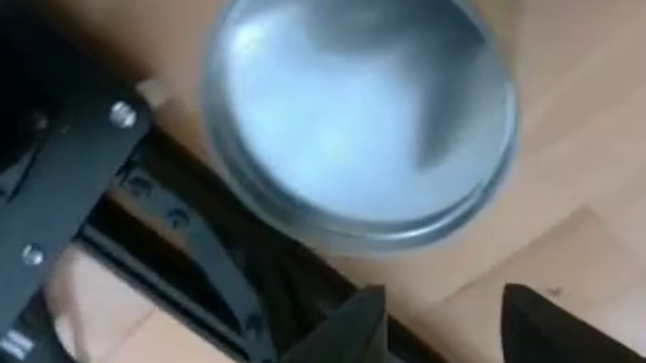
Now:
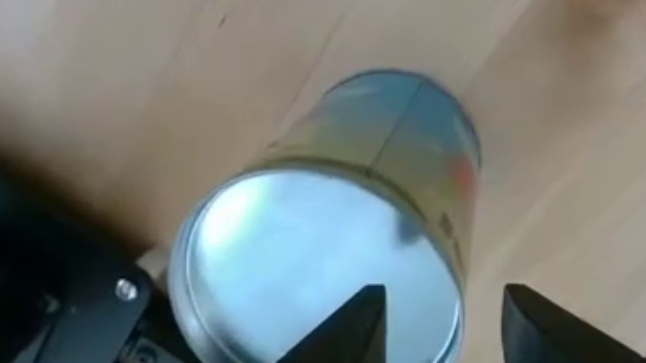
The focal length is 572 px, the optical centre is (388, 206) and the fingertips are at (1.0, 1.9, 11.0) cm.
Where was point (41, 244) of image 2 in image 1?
[31, 53]
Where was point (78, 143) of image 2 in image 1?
out of view
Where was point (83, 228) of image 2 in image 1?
[79, 40]
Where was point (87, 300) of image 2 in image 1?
[79, 121]
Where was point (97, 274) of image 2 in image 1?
[93, 92]
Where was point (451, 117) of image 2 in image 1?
out of view
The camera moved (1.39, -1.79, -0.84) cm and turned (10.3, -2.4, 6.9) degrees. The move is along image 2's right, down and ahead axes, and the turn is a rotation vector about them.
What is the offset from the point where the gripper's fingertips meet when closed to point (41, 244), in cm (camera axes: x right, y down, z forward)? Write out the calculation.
Same point in image 1: (31, 53)
Lens distortion: small
Without the rotation = (31, 53) rotated by (-10.3, 2.4, -6.9) degrees = (63, 201)
Shift in y = 201 − 244 = -43 px
Pixels from centre = 201 − 206 = -5 px
Depth = (focal length × move down − pixels from centre × move ahead) ÷ shift = (572 × (-1.79) − (-5) × (-0.84)) ÷ (-43) = (-1023.88 − 4.2) ÷ (-43) = -1028.08 ÷ (-43) = 23.9 cm
Right of the camera ≈ -14.7 cm
Down from the camera ≈ 1.6 cm
From the fingertips = (right, down, depth) − fingertips = (-14.7, 1.6, 23.9) − (1.0, 1.9, 11.0) = (-15.7, -0.3, 12.9) cm
Is that point where the fingertips would close? no
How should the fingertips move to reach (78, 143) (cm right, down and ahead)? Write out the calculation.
Same point in image 1: out of view, so can't triangulate
Depth ≈ 23.3 cm
Right of the camera ≈ -12.8 cm
Down from the camera ≈ -2.6 cm
From the fingertips = (right, down, depth) − fingertips = (-12.8, -2.6, 23.3) − (1.0, 1.9, 11.0) = (-13.8, -4.5, 12.3) cm
Is that point where the fingertips would close? no
